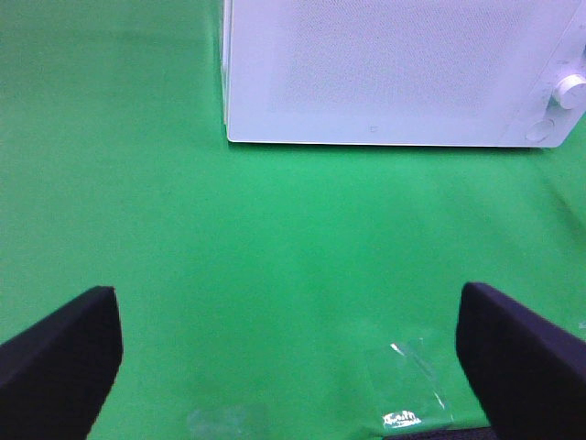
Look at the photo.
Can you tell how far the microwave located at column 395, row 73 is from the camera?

0.450 metres

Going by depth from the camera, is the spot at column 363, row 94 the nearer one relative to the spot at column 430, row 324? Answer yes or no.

no

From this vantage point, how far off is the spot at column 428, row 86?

0.466 metres

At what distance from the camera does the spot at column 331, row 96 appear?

0.460 metres

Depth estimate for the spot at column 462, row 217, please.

0.478 metres

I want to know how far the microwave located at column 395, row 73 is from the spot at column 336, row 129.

0.085 metres

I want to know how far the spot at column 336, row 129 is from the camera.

0.495 metres

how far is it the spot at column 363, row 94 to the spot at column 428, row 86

0.066 metres

